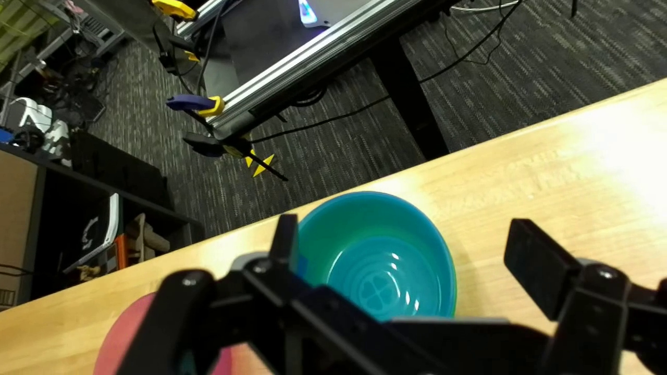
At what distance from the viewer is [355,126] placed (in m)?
1.547

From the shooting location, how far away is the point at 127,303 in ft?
1.306

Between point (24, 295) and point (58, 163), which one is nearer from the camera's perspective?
point (24, 295)

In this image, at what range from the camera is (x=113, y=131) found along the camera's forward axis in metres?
2.446

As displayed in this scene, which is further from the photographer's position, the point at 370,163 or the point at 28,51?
the point at 28,51

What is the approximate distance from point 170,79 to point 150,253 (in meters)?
1.360

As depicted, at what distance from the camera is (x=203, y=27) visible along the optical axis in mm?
655

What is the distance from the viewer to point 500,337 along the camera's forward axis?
0.292 feet

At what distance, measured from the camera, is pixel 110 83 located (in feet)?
8.943

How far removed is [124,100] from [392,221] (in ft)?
9.021

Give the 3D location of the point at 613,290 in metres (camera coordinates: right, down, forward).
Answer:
(0.076, 0.028, 0.104)

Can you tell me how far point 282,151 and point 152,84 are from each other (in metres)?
1.305

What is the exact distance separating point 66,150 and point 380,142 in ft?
3.973

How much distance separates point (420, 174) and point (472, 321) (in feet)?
0.703

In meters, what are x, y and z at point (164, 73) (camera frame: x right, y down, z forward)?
(-1.072, -0.725, 2.422)

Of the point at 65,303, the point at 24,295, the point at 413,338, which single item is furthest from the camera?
the point at 24,295

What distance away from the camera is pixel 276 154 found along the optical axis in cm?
169.0

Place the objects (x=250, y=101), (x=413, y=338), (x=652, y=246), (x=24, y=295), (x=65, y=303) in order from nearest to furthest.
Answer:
(x=413, y=338) < (x=652, y=246) < (x=65, y=303) < (x=250, y=101) < (x=24, y=295)

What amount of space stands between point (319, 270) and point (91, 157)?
1643mm

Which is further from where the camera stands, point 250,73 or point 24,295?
point 24,295

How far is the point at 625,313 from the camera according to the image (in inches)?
3.51

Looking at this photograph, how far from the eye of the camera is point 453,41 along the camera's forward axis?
4.902 ft

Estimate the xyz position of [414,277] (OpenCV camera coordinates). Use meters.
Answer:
(0.054, 0.061, 0.257)
